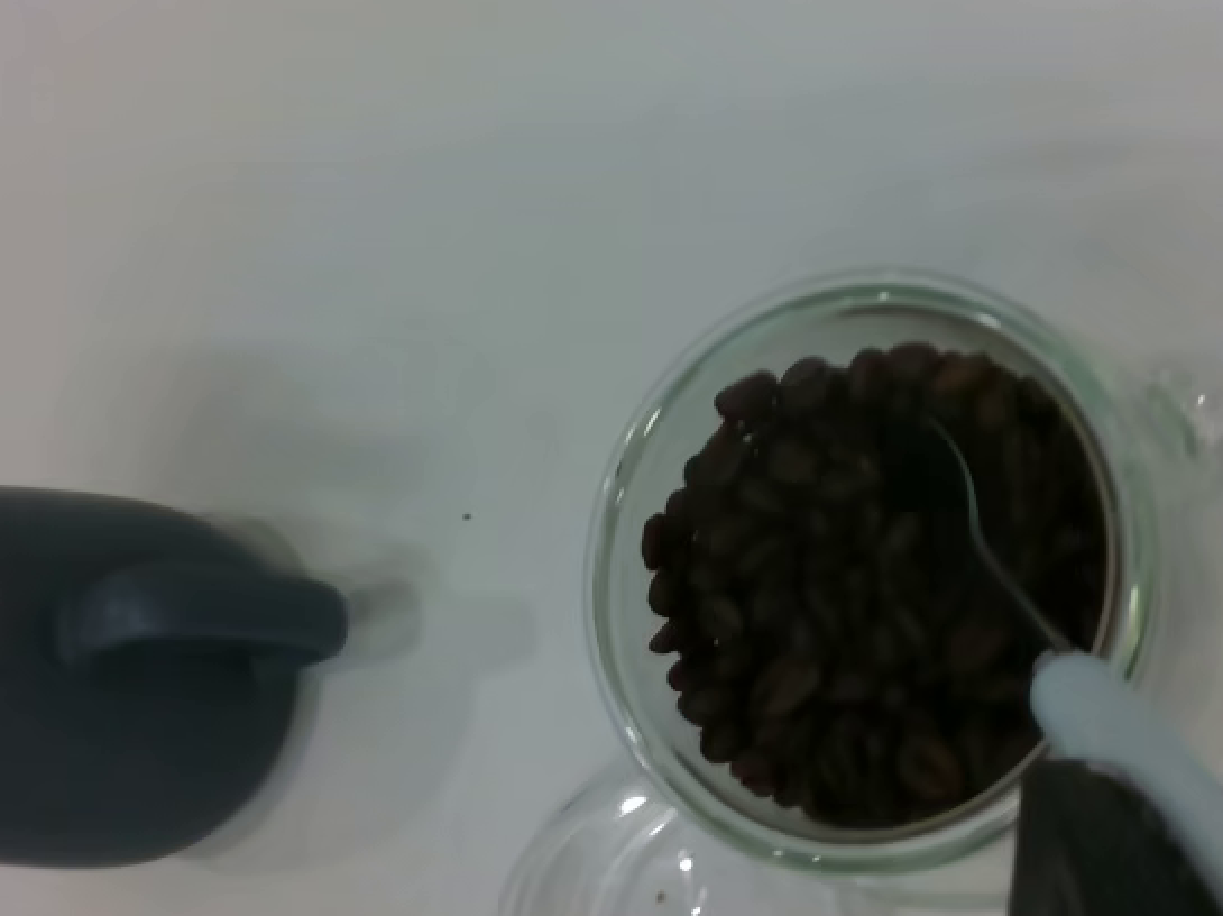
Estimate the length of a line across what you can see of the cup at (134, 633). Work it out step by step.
Physical span ≈ 8.7 cm
Endpoints: (134, 501), (134, 860)
Apparent span = 860 - 501 = 359 px
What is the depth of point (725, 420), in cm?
22.5
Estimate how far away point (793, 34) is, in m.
0.31
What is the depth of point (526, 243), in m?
0.34
